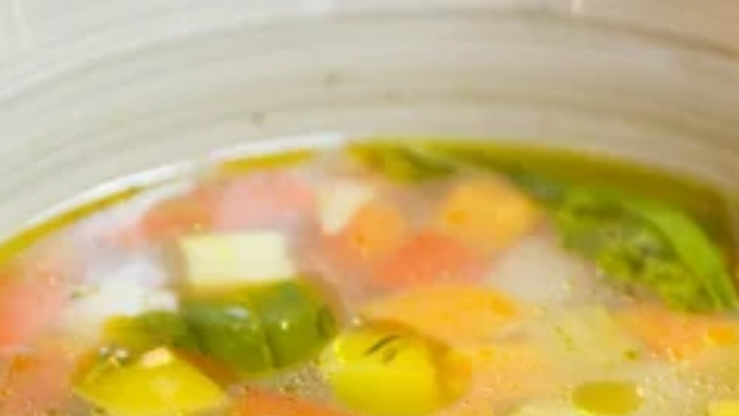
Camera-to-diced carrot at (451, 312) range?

Approx. 35 centimeters

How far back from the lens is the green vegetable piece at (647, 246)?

Approx. 36 centimeters

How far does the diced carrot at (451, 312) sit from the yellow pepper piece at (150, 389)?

Approx. 4 centimeters

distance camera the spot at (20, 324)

Approx. 35 centimeters

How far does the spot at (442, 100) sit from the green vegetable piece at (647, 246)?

Approx. 3 centimeters

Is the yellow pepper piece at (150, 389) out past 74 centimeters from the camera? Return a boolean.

False

